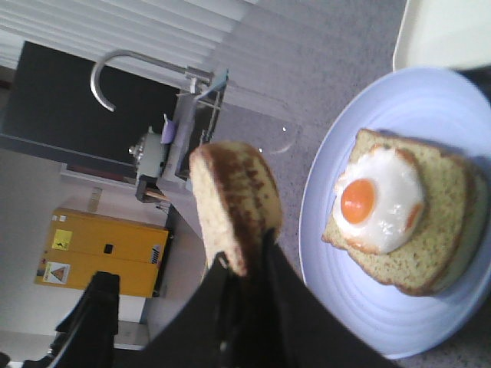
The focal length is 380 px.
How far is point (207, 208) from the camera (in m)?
0.115
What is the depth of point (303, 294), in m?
0.085
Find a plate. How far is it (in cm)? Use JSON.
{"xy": [428, 103], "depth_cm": 29.6}
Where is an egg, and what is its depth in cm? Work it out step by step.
Location: (379, 202)
Edge pixels: (374, 253), (383, 147)
Size in pixels = √((383 − 374)² + (253 − 147)²) = 106 px
Actual size ≈ 8.3 cm
Depth = focal length × actual size ÷ size in pixels = 380 × 8.3 ÷ 106 = 29.8 cm
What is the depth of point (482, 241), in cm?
22.3
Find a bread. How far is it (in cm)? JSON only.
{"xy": [234, 185], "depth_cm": 10.5}
